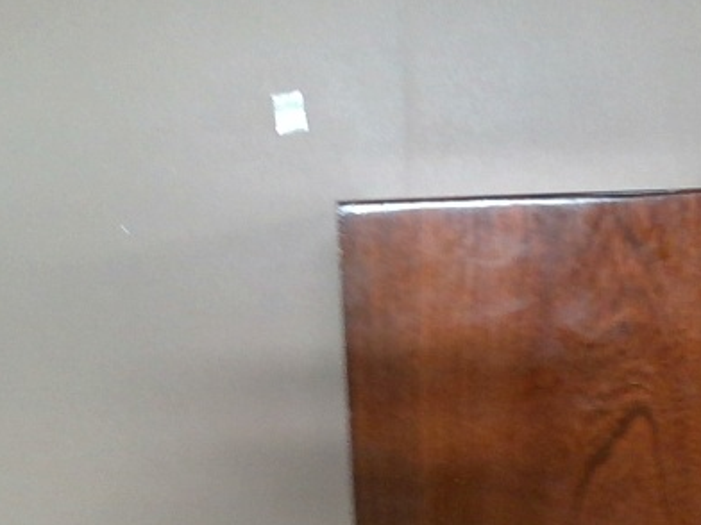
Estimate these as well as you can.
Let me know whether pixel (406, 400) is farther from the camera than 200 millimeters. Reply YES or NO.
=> YES.
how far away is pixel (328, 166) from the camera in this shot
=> 566 millimeters.
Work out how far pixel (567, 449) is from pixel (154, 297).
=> 366 millimeters.
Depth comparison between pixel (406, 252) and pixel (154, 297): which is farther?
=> Pixel (154, 297).
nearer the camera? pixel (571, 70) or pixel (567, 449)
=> Pixel (567, 449).
